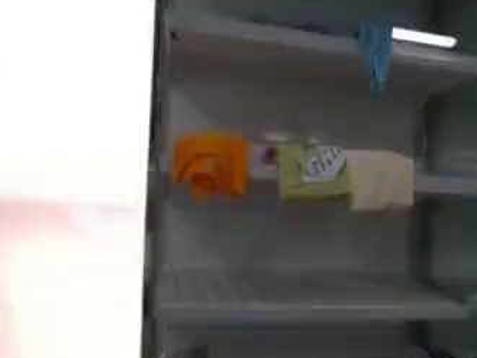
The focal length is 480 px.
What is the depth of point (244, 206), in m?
1.56
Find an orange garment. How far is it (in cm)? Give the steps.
Position in the image: (210, 154)
Opposite edges: (174, 165), (247, 165)
Span in the image = 247 − 174 = 73 px
Physical span ≈ 17.2 cm
Depth = focal length × physical span / span in the image = 480 × 17.2 / 73 = 113.1 cm
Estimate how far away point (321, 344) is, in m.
1.65
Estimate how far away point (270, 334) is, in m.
1.60
